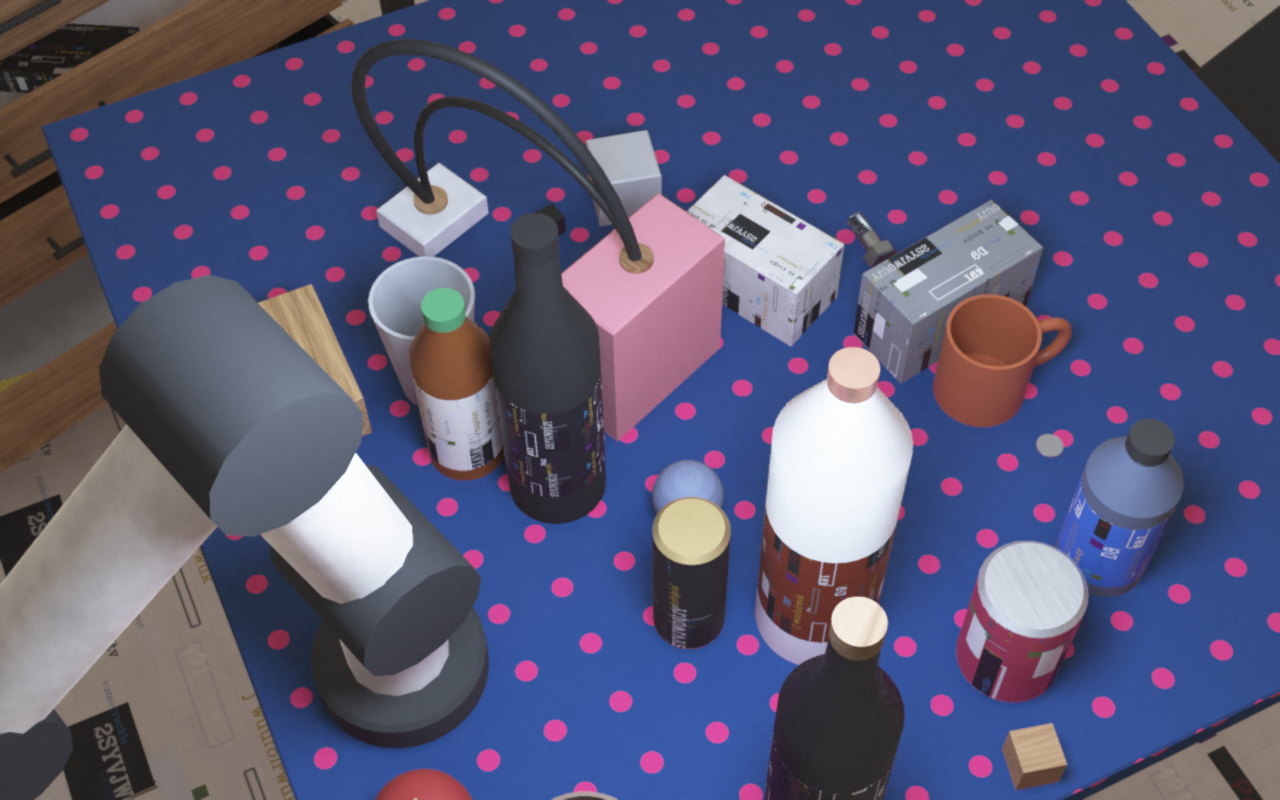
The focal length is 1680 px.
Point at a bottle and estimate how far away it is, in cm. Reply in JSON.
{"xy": [1122, 508], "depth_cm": 115.9}
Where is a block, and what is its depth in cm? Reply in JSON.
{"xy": [1034, 756], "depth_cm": 115.0}
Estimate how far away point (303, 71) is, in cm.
157.6
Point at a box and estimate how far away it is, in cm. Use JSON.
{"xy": [770, 260], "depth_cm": 134.9}
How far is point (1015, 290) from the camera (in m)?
1.369
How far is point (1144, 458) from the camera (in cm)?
113.4
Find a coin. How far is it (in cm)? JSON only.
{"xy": [1049, 445], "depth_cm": 132.8}
